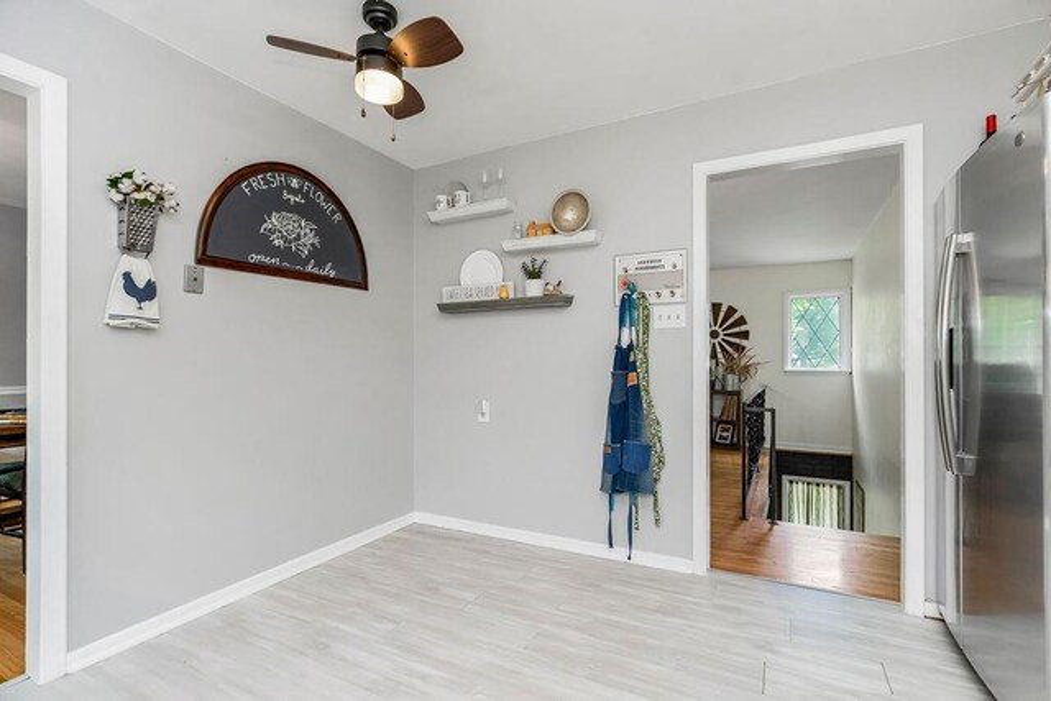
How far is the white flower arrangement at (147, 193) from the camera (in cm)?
206.2
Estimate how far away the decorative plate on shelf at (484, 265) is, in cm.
342.8
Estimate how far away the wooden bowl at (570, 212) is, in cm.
307.6
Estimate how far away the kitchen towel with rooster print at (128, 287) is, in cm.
210.0
